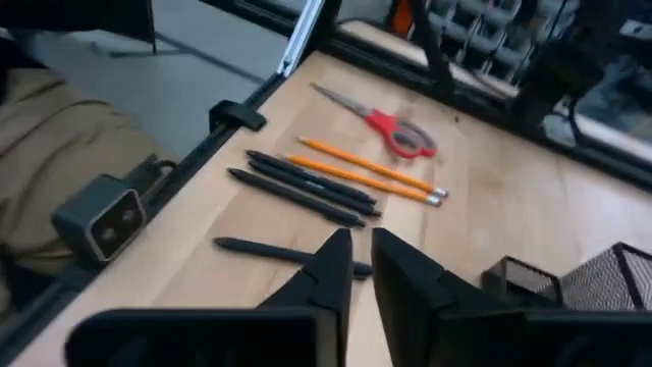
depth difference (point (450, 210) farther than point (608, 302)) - 13 cm
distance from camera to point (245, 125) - 37 cm
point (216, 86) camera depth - 168 cm
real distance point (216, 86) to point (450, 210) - 158 cm
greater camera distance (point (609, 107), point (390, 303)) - Point (609, 107)
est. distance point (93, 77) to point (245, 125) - 155 cm
